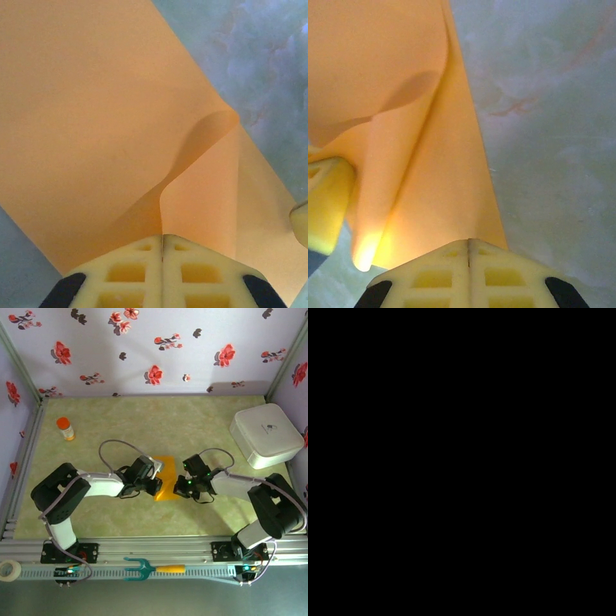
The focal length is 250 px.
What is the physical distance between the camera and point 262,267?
113mm

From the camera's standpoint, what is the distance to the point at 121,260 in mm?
72

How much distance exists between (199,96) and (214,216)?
0.06 metres

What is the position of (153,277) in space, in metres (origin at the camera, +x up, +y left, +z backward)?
(-0.031, 0.000, -0.063)

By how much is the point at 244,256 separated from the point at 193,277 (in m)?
0.05

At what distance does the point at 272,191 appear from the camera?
122 mm

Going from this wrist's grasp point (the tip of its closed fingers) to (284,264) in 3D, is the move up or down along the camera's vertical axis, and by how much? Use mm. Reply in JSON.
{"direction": "down", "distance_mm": 23}

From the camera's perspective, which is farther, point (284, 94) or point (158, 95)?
point (284, 94)

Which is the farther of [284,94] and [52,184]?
[284,94]

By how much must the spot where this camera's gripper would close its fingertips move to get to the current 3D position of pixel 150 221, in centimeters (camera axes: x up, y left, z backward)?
(0.3, 0.5, -0.5)

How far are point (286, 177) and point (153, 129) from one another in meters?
0.07

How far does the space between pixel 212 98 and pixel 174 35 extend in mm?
35

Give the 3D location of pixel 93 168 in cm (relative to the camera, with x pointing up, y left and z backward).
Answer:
(-0.6, 2.3, -9.7)

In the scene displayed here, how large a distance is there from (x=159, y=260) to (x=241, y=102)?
88 millimetres

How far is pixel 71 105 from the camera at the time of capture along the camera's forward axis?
0.10m

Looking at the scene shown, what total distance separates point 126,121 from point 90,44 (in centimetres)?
3.5

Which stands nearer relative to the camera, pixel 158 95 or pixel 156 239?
pixel 156 239

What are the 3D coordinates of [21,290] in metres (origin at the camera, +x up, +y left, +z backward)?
(-0.045, 0.043, -0.083)

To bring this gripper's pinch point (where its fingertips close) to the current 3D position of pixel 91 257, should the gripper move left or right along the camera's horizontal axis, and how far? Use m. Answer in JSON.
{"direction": "left", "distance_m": 0.026}

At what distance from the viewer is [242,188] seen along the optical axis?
11.6cm

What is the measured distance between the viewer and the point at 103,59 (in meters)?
0.10

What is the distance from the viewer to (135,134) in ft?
0.34

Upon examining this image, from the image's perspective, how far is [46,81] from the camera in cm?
9.6

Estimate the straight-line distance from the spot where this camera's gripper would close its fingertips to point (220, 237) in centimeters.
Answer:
2.9

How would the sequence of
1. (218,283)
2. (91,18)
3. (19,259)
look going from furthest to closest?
1. (91,18)
2. (19,259)
3. (218,283)

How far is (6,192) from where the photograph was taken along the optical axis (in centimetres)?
8.6

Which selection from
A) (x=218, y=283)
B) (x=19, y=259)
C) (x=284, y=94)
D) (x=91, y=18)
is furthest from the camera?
(x=284, y=94)
